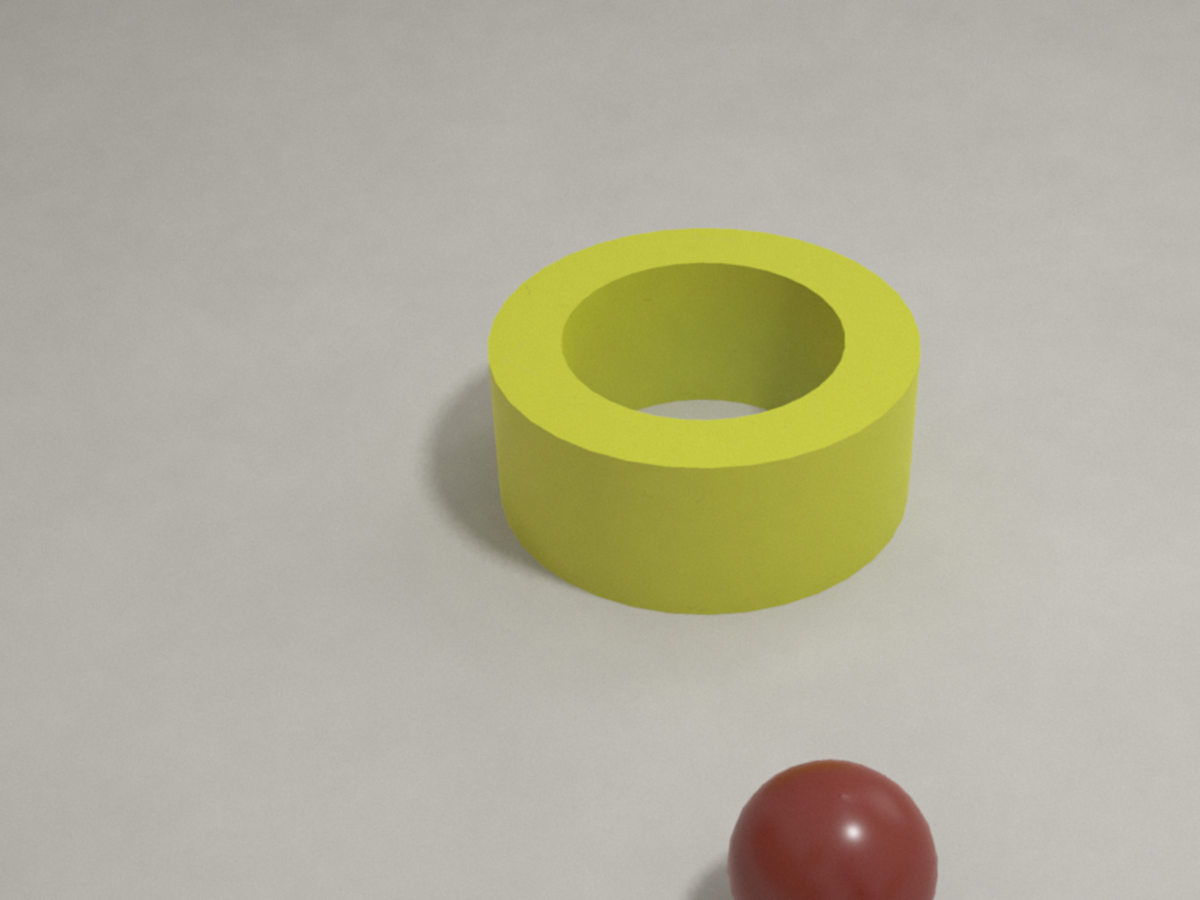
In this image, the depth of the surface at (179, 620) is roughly 46.1 cm.
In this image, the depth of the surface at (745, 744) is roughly 41.9 cm.
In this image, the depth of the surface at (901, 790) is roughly 35.8 cm.
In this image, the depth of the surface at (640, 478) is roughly 43.2 cm.
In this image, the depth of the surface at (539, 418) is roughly 44.5 cm.
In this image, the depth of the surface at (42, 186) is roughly 65.5 cm.
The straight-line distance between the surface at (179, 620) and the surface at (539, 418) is 10.9 cm.
